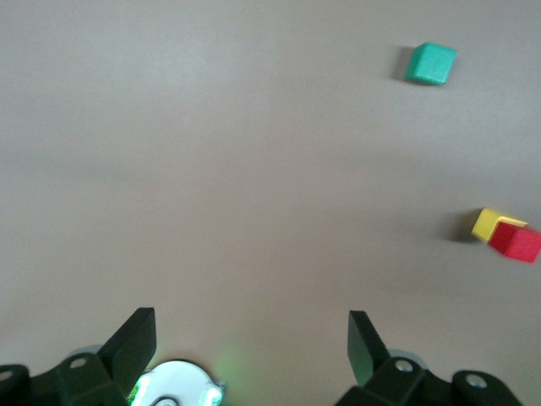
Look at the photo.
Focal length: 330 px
**Question:** With columns numbered from the left edge, is the column shift that would bring the red block at [517, 243] to the centre negative or positive?
**Answer:** Negative

**Question:** If the red block at [517, 243] is tapped gently on its right side as the camera sees it, so it shifts a bit, are the green cube at [431, 63] and the red block at [517, 243] closer together or further apart afterwards?
**Answer:** Closer together

